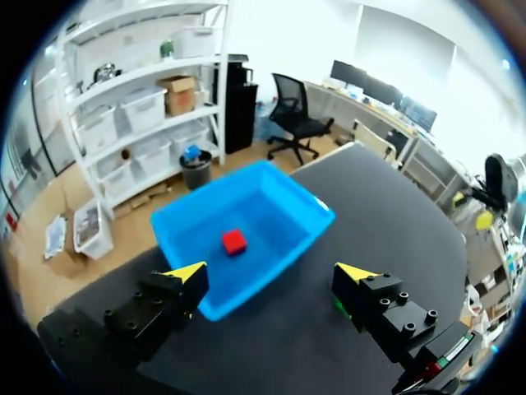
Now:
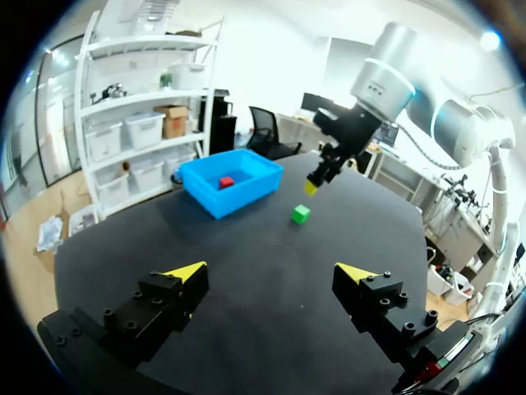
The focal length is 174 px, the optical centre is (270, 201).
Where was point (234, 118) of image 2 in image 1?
[255, 87]
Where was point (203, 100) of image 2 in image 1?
[216, 68]
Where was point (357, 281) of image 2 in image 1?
on the gripper
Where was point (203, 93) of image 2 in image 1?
[215, 60]
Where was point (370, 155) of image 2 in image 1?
[406, 138]
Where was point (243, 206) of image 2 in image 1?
[263, 287]
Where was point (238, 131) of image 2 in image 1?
[260, 100]
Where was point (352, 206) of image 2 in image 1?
[409, 255]
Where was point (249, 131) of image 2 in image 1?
[272, 100]
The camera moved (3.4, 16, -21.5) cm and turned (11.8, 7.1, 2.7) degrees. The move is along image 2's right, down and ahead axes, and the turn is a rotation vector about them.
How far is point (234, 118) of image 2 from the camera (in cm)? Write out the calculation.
Same point in image 1: (255, 87)
Lens distortion: too large to triangulate
Depth by eye ≈ 167.6 cm
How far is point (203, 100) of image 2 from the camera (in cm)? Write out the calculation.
Same point in image 1: (216, 68)
Lens distortion: too large to triangulate
Depth by eye ≈ 149.7 cm
